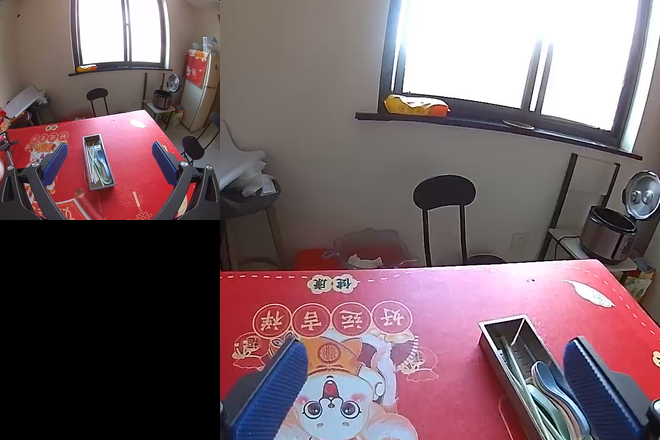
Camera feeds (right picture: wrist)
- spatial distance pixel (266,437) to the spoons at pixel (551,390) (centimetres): 46.3
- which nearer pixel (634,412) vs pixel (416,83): pixel (634,412)
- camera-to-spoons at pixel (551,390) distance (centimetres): 42.3
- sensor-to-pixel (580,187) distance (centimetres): 163.2
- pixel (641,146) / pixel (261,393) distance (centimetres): 206.5
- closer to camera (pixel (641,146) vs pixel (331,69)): pixel (331,69)
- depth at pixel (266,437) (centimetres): 6.8
